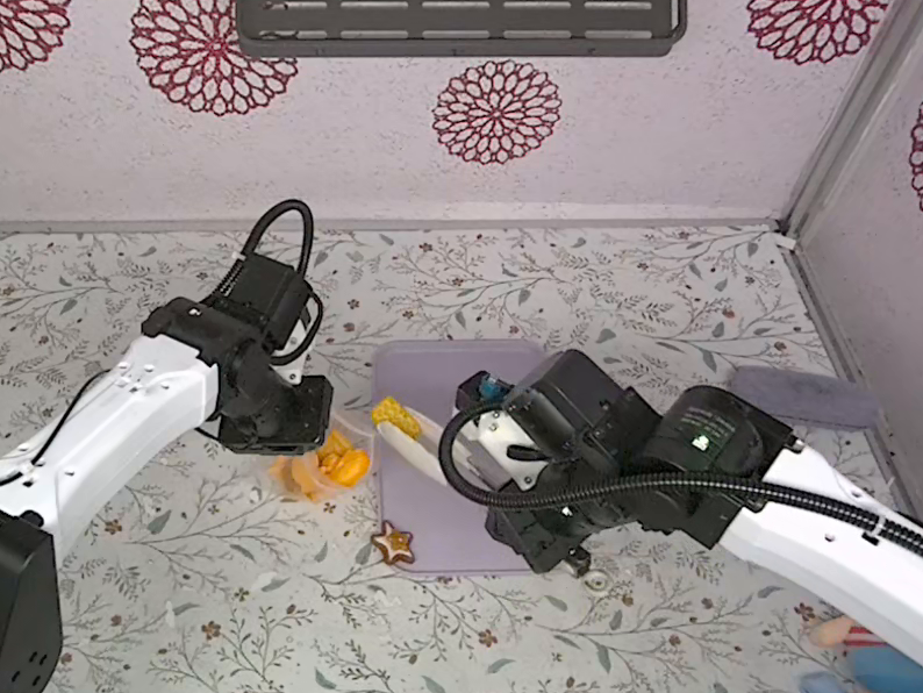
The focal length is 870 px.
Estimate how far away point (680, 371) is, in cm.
108.4
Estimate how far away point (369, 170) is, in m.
1.224
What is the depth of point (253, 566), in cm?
92.4
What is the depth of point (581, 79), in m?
1.107
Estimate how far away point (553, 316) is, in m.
1.147
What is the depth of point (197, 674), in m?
0.849
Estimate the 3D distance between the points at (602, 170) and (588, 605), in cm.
61.4
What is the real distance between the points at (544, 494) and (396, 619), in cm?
32.8
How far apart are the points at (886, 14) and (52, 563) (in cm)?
109.2
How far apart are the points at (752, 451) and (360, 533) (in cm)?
52.0
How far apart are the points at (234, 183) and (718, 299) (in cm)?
68.3
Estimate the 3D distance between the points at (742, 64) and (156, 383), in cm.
88.4
